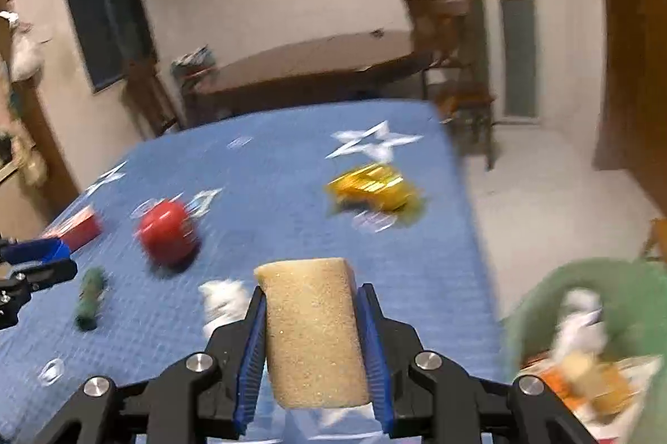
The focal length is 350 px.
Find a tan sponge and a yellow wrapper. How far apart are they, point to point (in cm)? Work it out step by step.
Tan sponge: pixel (313, 354), depth ≈ 9.3 cm
Yellow wrapper: pixel (379, 186), depth ≈ 38.3 cm
Difference in the image plane ≈ 10.2 cm
Depth difference = 38.3 - 9.3 = 29.0 cm
Total distance = √(difference in the image plane² + depth difference²) = √(10.2² + 29.0²) = 30.7 cm
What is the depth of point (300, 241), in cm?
38.1
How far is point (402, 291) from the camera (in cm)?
29.3
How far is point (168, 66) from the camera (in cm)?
224.3
